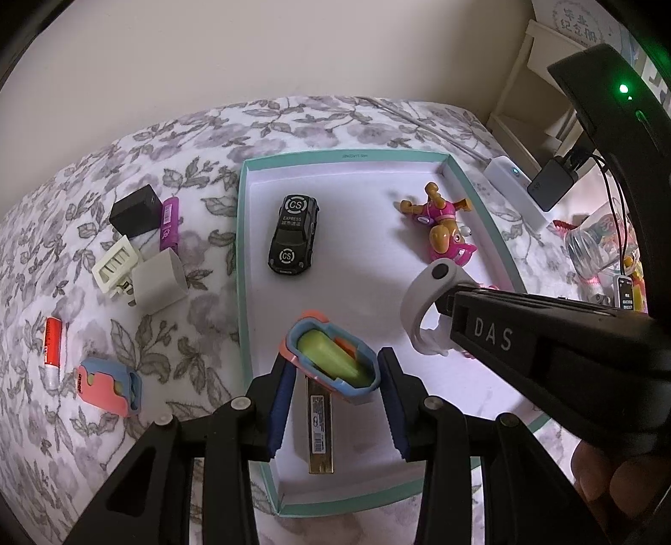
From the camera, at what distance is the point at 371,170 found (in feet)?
0.89

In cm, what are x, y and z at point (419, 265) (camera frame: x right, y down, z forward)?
(7.3, -0.7, 22.1)

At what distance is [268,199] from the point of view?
244mm

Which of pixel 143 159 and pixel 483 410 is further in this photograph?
pixel 143 159

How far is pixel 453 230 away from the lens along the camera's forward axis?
196mm

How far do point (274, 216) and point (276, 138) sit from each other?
0.14 m

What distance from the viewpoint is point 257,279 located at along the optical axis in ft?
0.67

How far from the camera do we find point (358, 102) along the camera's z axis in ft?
1.20

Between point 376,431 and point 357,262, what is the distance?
13.3 centimetres

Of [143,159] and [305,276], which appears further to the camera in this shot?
[143,159]

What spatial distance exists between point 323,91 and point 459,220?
32.4 centimetres

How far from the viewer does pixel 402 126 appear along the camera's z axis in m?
0.34

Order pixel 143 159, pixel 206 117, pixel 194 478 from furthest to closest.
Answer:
1. pixel 206 117
2. pixel 143 159
3. pixel 194 478

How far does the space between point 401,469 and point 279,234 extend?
198mm

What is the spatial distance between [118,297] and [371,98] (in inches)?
17.98

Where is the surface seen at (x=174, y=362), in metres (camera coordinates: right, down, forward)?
(-0.126, 0.069, 0.167)

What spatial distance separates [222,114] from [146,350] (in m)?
0.36

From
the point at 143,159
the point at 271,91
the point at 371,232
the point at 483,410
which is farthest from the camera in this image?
the point at 271,91

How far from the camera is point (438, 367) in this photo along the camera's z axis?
0.18 meters

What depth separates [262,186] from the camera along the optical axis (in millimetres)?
252

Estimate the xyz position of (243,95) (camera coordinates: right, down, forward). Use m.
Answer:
(-0.154, -0.304, 0.350)

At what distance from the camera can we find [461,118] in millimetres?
388

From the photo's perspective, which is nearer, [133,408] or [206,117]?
[133,408]
